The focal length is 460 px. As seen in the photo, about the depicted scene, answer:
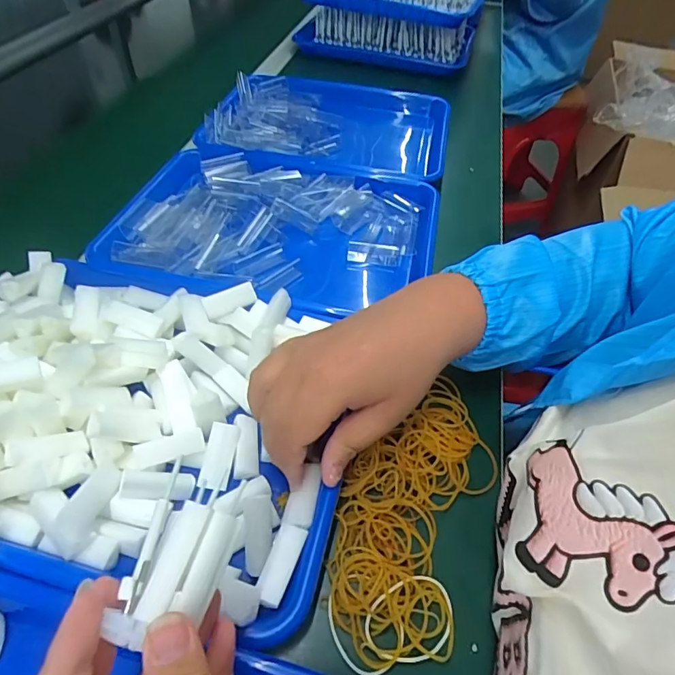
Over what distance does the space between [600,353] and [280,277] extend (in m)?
0.311

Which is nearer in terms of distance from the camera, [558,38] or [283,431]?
[283,431]

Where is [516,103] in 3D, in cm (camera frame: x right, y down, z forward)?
(56.1, -73.1, 144.3)

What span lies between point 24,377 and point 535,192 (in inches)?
86.23

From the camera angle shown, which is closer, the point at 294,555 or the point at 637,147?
the point at 294,555

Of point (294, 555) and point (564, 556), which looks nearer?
point (564, 556)

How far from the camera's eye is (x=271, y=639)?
25.4cm

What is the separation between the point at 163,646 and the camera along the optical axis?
16.3 centimetres

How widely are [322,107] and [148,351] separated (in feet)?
1.759

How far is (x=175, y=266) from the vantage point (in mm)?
450

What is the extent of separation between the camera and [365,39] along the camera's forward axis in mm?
879

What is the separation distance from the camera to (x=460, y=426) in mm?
364

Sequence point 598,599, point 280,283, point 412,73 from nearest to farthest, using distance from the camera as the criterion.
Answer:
point 598,599, point 280,283, point 412,73

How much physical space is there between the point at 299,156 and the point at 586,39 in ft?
3.952

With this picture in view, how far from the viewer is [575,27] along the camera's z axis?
4.190 feet

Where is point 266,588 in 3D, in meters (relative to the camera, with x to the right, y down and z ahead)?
(-0.041, 0.145, 0.267)

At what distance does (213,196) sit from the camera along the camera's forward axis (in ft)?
1.662

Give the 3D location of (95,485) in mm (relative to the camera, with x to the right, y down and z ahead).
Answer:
(-154, 94, 295)

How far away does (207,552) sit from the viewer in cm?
19.0

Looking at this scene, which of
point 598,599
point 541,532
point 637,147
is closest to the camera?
point 598,599

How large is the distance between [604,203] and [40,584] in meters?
1.180

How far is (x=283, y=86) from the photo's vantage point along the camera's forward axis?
0.724 metres

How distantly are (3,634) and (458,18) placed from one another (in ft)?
3.261
